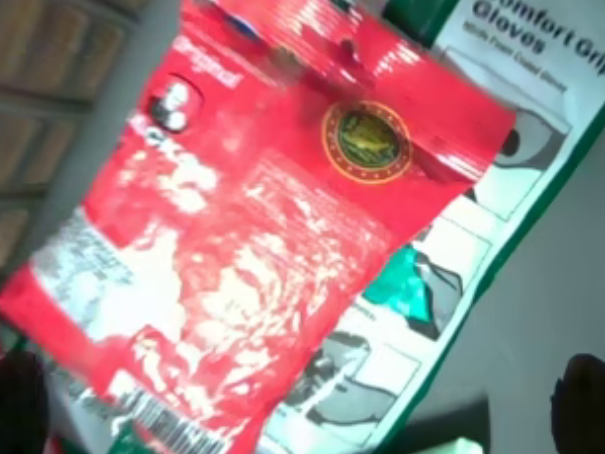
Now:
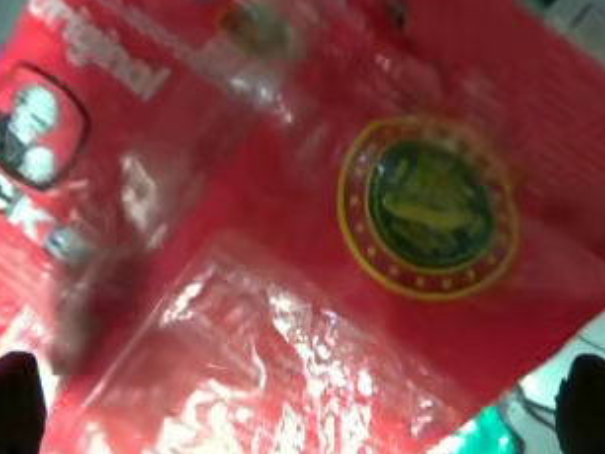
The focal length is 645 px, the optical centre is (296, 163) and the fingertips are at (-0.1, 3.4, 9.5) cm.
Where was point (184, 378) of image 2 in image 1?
[245, 228]
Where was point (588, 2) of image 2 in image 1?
[447, 46]
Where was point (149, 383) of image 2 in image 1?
[227, 232]
